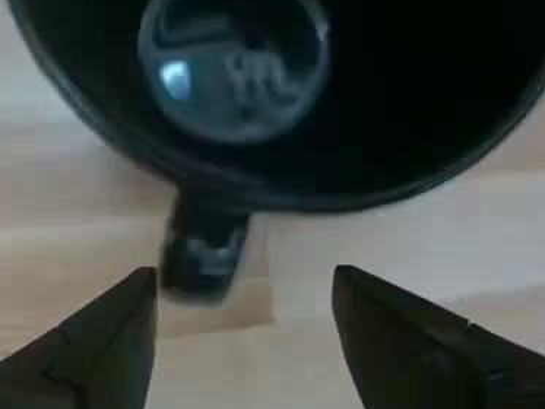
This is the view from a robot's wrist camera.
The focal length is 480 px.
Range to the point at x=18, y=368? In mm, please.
57 millimetres
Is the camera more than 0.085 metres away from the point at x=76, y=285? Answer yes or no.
yes
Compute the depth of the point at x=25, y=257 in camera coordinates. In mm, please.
154 millimetres
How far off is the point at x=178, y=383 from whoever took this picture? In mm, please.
167 millimetres
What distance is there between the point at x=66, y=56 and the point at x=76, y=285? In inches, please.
3.9 inches
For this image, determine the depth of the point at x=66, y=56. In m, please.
0.083 metres
